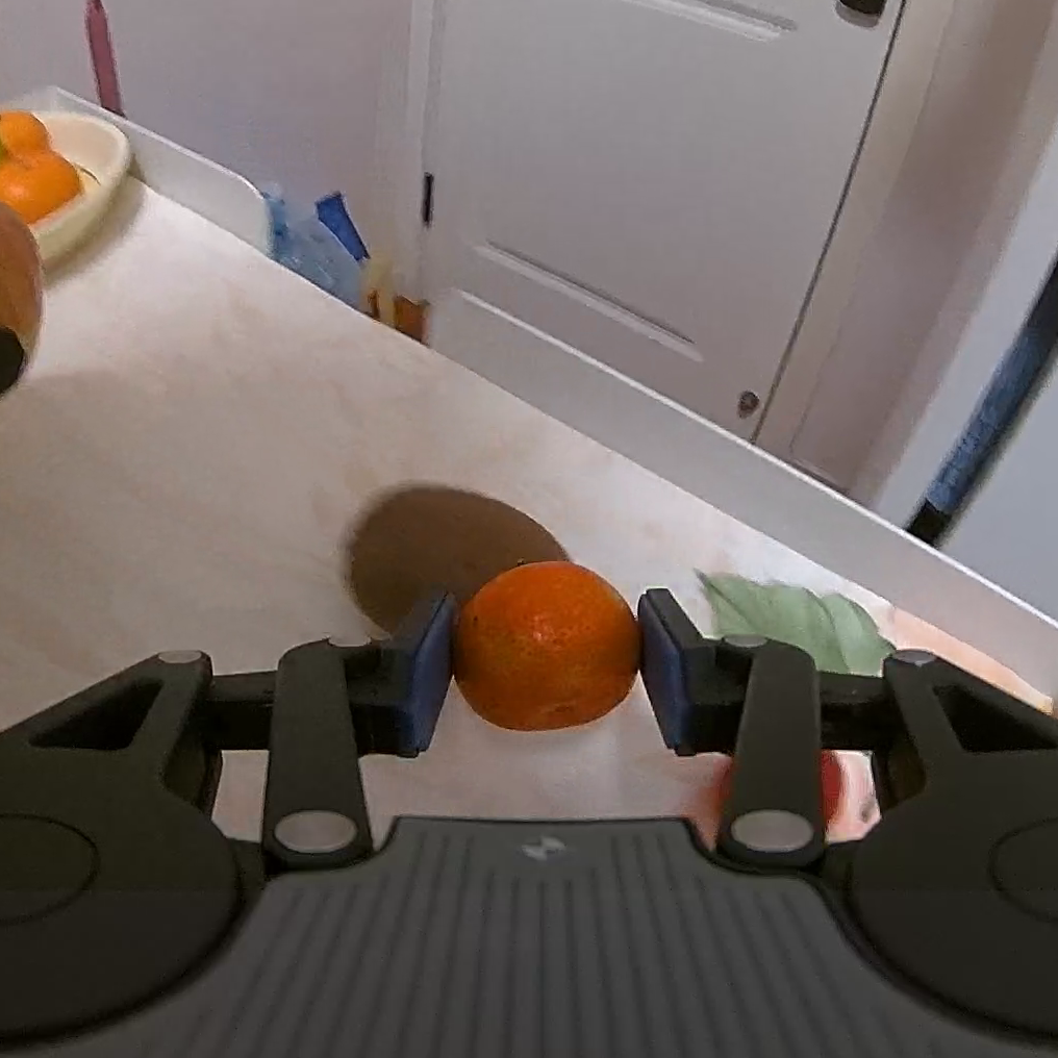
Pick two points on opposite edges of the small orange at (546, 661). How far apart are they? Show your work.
True size ≈ 3.0 cm
Opposite edges: (542, 562), (550, 729)
Apparent size = sqrt((550 - 542)^2 + (729 - 562)^2) = 167 px
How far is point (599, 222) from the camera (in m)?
1.303
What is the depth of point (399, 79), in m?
1.356
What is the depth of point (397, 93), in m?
1.368
